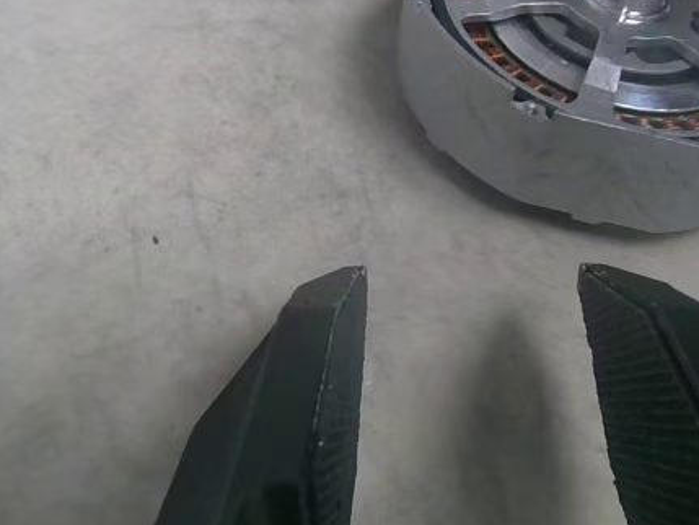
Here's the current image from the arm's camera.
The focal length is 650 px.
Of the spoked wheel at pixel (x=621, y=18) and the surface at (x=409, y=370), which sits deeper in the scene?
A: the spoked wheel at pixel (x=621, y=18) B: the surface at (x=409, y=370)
A
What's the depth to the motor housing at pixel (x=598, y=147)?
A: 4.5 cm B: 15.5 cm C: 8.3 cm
C
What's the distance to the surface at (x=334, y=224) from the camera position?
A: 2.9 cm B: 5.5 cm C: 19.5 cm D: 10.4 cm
D
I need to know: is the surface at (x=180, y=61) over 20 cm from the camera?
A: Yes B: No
B
